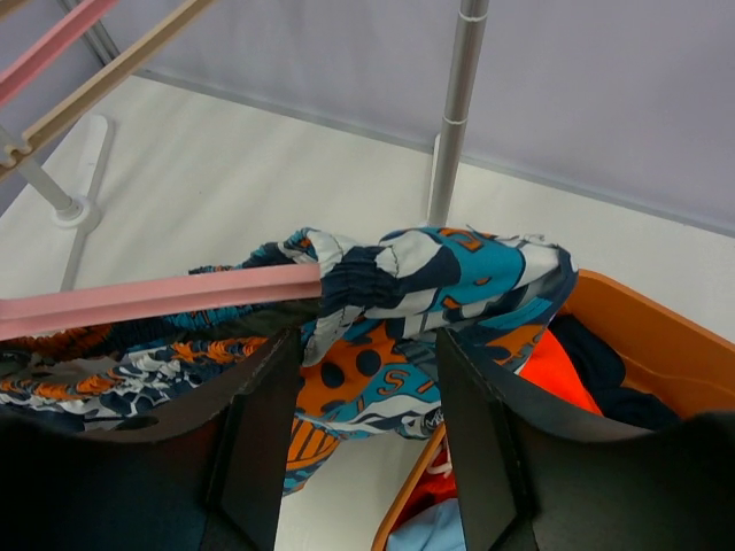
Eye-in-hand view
Between pixel (709, 395) and pixel (663, 222), which is nearer the lens? Reply in plain English.

Comparing pixel (663, 222) with pixel (709, 395), the nearer to the camera is pixel (709, 395).

Compute the depth of pixel (643, 37) in camera coordinates. Reply in plain English.

The camera sees pixel (643, 37) at a depth of 48.5cm.

depth from camera for pixel (145, 90)
Reply in plain English.

Pixel (145, 90) lies at roughly 78.2cm from the camera.

Quick one: depth of pixel (217, 528)? Reply in plain English.

From the viewpoint of this photo, pixel (217, 528) is 7.3cm away.

